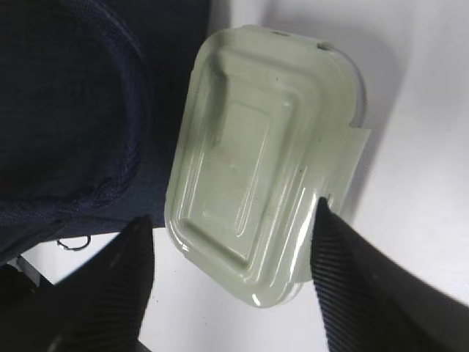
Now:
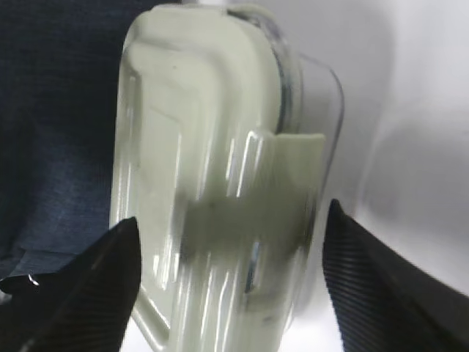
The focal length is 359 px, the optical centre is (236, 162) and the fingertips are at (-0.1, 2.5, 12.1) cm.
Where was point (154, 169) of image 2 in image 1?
[234, 148]
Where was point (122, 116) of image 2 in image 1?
[198, 105]
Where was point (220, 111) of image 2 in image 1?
[315, 112]
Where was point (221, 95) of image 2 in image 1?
[318, 102]
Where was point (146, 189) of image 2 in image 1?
[224, 162]
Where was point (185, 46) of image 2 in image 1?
[284, 65]
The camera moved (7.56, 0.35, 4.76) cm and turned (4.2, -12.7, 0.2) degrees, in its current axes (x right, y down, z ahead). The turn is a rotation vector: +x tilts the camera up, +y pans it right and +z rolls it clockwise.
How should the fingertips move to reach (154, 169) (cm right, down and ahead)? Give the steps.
Same point in image 1: (234, 148)
Lens distortion: small
With the camera's turn undone = (234, 148) rotated by (-4.2, 12.7, -0.2) degrees = (315, 174)
Disparity in x = 315 - 154 = 161 px
Pixels from centre = 315 - 236 = 79 px
Depth = (focal length * move right - pixels from centre * move ahead) / disparity = (359 * 7.56 - 79 * 4.76) / 161 = (2714.04 - 376.04) / 161 = 2338 / 161 = 14.5 cm
Right of the camera = (x - centre x) * depth / focal length = (154 - 236) * 14.5 / 359 = -3.3 cm
Down from the camera = (y - centre y) * depth / focal length = (169 - 162) * 14.5 / 359 = 0.3 cm
Offset = (right, down, depth) - fingertips = (-3.3, 0.3, 14.5) - (-0.1, 2.5, 12.1) = (-3.2, -2.2, 2.4) cm
Would closing now pinch that exact spot? no
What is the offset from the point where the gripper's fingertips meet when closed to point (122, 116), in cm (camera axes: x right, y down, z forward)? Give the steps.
Same point in image 1: (198, 105)
Lens distortion: small
With the camera's turn undone = (198, 105) rotated by (-4.2, 12.7, -0.2) degrees = (278, 132)
Disparity in x = 278 - 122 = 156 px
Pixels from centre = 278 - 236 = 42 px
Depth = (focal length * move right - pixels from centre * move ahead) / disparity = (359 * 7.56 - 42 * 4.76) / 156 = (2714.04 - 199.92) / 156 = 2514.12 / 156 = 16.1 cm
Right of the camera = (x - centre x) * depth / focal length = (122 - 236) * 16.1 / 359 = -5.1 cm
Down from the camera = (y - centre y) * depth / focal length = (116 - 162) * 16.1 / 359 = -2.1 cm
Offset = (right, down, depth) - fingertips = (-5.1, -2.1, 16.1) - (-0.1, 2.5, 12.1) = (-5.0, -4.6, 4.0) cm
Would closing now pinch that exact spot? no
